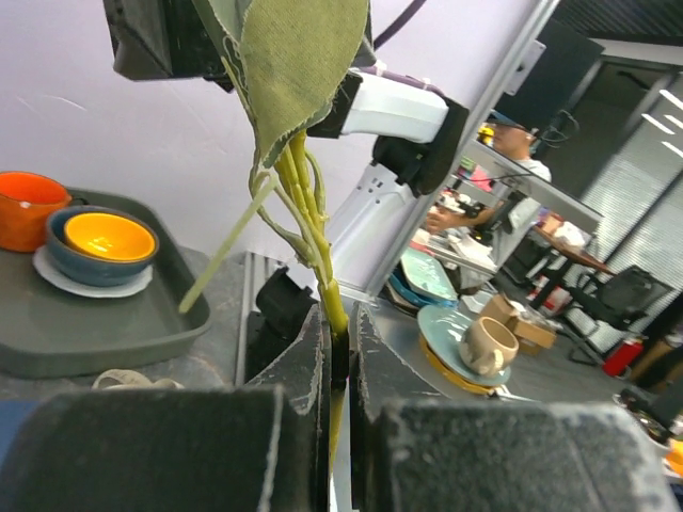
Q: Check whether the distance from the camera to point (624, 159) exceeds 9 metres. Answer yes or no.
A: no
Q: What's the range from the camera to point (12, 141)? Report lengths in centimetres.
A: ~69 centimetres
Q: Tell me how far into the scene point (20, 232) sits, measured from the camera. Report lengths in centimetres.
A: ~56 centimetres
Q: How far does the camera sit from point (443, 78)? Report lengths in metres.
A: ~0.78 metres
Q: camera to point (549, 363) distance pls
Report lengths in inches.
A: ~125 inches
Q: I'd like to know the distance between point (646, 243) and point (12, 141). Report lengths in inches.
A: ~182 inches
